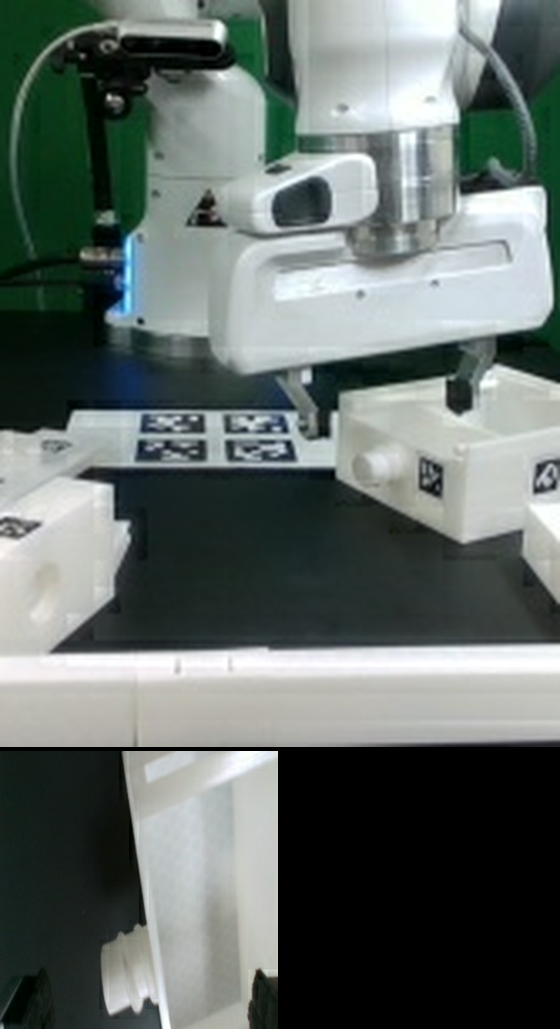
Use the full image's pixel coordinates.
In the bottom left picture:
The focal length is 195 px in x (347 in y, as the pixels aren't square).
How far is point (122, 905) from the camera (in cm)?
13.2
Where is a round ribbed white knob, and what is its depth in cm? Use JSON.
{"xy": [124, 968], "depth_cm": 9.6}
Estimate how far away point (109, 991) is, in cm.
9.7
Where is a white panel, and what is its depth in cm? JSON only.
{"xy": [199, 875], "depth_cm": 13.3}
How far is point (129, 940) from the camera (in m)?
0.101
